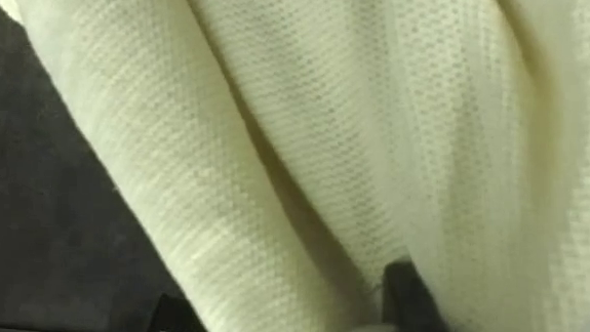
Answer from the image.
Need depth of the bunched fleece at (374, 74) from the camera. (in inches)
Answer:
About 7.2 in.
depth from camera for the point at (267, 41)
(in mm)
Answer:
Roughly 195 mm.
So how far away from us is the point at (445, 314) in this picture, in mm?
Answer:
Depth: 155 mm.
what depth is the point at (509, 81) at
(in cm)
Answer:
That's 17.2 cm.
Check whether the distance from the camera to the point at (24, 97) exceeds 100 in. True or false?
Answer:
False.
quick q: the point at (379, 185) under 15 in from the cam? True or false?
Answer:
True.
